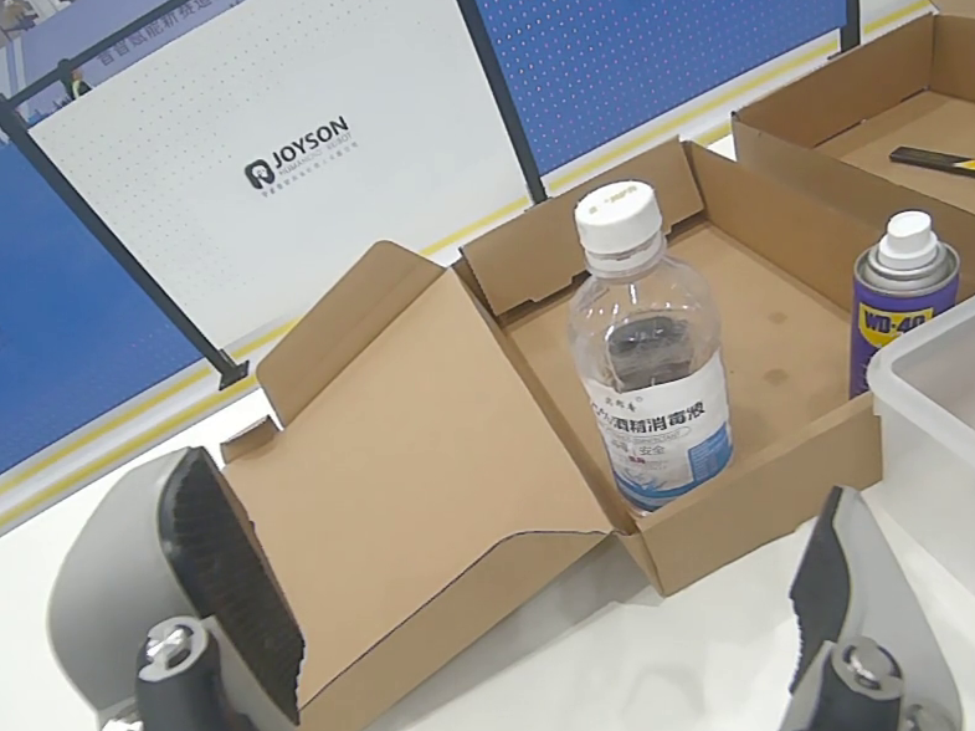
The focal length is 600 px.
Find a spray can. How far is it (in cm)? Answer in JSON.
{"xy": [907, 279], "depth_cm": 25.9}
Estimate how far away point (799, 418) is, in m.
0.349
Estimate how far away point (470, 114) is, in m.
2.211
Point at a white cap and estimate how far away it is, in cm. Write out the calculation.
Position in the image: (619, 219)
Edges: (609, 184), (630, 268)
Span in the image = sqrt((630 - 609)^2 + (268 - 184)^2) = 87 px
Real span: about 3.3 cm
Distance from the camera = focal length * real span / span in the image = 600 * 3.3 / 87 = 22.8 cm
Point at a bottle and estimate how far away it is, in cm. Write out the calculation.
Position in the image: (641, 323)
Edges: (576, 365), (719, 316)
Span in the image = sqrt((719 - 576)^2 + (365 - 316)^2) = 151 px
Real span: about 6.1 cm
Distance from the camera = focal length * real span / span in the image = 600 * 6.1 / 151 = 24.2 cm
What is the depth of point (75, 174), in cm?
195.4
